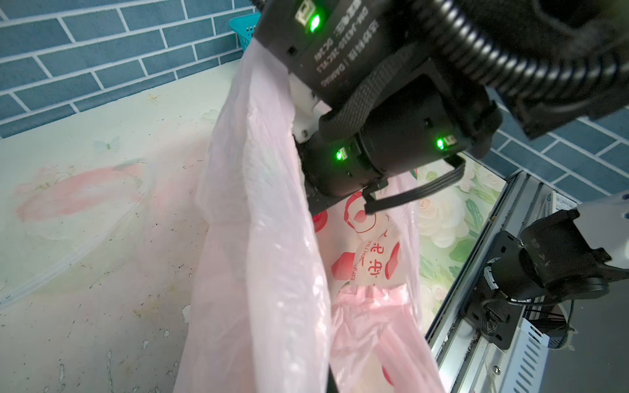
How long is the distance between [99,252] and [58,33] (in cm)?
37.1

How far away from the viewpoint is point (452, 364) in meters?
0.30

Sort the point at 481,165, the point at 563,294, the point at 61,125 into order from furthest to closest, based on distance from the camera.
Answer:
1. the point at 481,165
2. the point at 61,125
3. the point at 563,294

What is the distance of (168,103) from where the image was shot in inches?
19.11

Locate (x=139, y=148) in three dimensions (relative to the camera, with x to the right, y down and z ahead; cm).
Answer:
(-31.5, -11.6, 41.6)

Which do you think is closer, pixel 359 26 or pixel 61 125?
pixel 359 26

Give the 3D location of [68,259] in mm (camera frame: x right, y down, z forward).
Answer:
(-332, 58, 306)

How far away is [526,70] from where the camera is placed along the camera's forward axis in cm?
7.1

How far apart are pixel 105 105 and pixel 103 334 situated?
0.43 m

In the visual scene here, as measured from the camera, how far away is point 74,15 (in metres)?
0.38

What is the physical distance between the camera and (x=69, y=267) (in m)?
0.30

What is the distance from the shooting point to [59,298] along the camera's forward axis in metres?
0.28

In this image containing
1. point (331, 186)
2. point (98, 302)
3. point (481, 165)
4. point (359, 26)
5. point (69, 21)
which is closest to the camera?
point (359, 26)

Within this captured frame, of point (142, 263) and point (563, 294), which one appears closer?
point (563, 294)

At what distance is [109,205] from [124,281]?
130mm

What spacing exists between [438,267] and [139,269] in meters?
0.47

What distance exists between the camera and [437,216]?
1.405 ft

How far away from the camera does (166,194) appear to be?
0.38 m

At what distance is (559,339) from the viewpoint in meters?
0.34

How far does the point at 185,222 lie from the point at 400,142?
1.127 feet

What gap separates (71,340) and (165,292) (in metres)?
0.11

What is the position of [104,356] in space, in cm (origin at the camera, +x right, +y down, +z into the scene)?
(-24.0, 15.7, 26.0)
